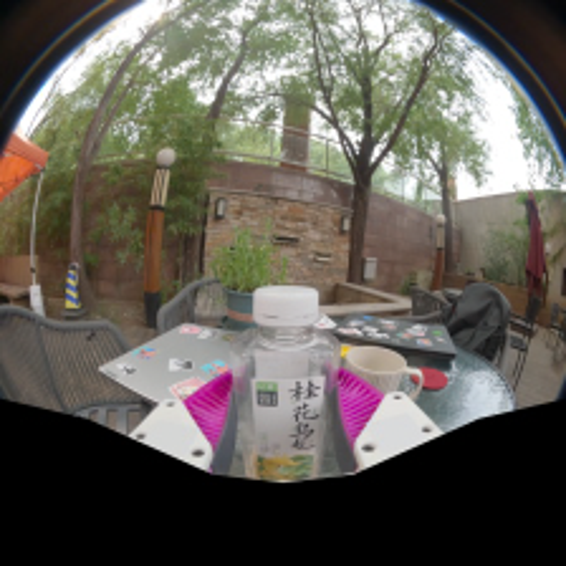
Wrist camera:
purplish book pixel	not in view
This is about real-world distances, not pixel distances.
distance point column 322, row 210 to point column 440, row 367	361 centimetres
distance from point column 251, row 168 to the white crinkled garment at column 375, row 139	white crinkled garment not visible
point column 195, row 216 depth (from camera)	263 centimetres
